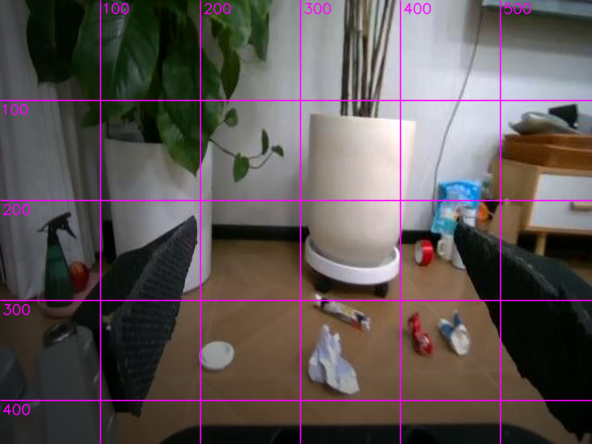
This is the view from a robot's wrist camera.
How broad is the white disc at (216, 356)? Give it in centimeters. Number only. 9.9
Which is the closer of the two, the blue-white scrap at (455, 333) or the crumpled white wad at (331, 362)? crumpled white wad
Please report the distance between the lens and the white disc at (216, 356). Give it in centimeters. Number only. 82.3
